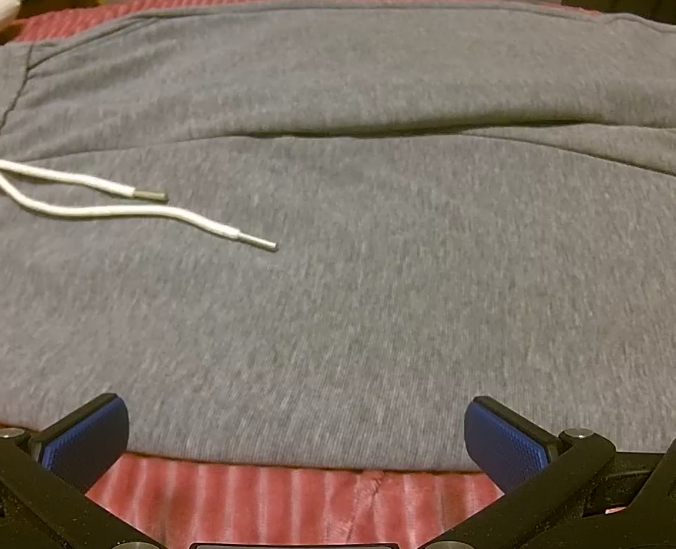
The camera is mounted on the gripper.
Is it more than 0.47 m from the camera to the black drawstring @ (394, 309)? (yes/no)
I don't see the black drawstring anywhere in the frame.
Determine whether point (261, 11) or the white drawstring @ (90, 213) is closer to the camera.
Between the white drawstring @ (90, 213) and point (261, 11), the nearer to the camera turns out to be the white drawstring @ (90, 213).
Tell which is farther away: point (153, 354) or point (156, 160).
Of the two, point (153, 354) and point (156, 160), the farther is point (156, 160).
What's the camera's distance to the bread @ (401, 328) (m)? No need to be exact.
I can't tell, because I don't see any bread.
